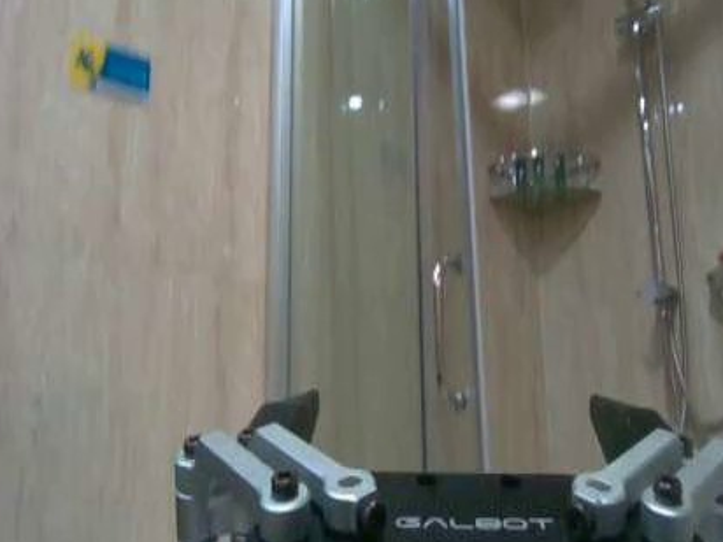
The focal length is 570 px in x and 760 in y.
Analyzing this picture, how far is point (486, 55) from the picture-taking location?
153.2 cm

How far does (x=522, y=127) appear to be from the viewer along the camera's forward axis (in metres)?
1.59

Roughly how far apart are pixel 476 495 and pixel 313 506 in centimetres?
4.1

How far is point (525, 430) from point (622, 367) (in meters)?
0.27

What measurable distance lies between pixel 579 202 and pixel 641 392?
1.305 feet

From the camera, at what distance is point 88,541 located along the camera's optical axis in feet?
2.81

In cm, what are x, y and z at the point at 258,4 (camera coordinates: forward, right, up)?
(111.5, -19.4, 38.8)

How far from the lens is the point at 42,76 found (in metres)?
0.89

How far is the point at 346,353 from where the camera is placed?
36.45 inches

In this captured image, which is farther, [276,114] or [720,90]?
[720,90]

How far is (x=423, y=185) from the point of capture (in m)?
0.80

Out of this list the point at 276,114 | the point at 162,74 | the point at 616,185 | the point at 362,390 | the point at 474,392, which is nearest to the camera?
the point at 474,392

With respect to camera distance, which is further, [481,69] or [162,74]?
[481,69]

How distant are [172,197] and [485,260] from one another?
76.6 centimetres

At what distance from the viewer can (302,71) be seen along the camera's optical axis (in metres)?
1.12

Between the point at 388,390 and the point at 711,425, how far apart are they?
793 millimetres

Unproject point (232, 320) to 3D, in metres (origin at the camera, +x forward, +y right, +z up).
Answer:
(1.013, -0.213, -0.061)

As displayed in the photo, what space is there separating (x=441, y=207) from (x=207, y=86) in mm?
488

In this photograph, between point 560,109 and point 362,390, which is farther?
point 560,109

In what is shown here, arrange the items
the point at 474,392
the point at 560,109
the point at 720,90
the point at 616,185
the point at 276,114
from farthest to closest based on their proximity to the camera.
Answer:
the point at 560,109 > the point at 616,185 > the point at 720,90 > the point at 276,114 > the point at 474,392

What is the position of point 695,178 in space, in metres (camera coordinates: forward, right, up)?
(1.233, 0.775, 0.160)

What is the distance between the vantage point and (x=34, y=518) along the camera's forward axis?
826 mm

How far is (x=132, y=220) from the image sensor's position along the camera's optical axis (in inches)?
36.95
